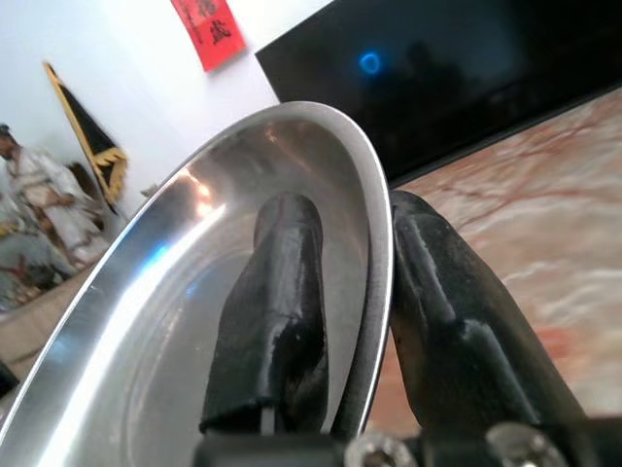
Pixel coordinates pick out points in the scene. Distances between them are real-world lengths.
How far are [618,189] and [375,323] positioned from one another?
1.598 ft

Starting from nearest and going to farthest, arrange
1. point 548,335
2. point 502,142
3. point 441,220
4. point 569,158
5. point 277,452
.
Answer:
1. point 277,452
2. point 441,220
3. point 548,335
4. point 569,158
5. point 502,142

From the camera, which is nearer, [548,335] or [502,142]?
[548,335]

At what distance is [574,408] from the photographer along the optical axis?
0.207 feet

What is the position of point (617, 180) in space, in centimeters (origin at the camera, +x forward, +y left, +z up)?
(44.4, -34.9, 5.3)

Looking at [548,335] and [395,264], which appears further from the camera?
[548,335]

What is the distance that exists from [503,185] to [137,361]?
582 millimetres

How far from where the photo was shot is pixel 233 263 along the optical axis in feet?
0.620

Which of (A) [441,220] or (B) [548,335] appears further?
(B) [548,335]

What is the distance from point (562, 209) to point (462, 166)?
389 millimetres

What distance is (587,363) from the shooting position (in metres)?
0.249

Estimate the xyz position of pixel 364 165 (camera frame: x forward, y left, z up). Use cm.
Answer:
(9.9, -1.4, 1.6)

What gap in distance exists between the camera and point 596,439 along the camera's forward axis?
5.6 centimetres

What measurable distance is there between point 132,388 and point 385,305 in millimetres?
166

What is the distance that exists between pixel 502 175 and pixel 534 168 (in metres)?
0.050

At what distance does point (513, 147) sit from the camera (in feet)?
2.493

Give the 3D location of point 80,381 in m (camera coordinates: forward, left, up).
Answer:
(0.197, 0.117, -0.078)

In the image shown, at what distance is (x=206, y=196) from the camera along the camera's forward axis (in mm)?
209

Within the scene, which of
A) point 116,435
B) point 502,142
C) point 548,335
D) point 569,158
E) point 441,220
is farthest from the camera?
point 502,142

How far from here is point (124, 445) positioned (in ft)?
0.554

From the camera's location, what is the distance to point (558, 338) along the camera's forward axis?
279mm

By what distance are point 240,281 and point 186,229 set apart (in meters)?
0.154

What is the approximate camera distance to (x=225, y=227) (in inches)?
8.00
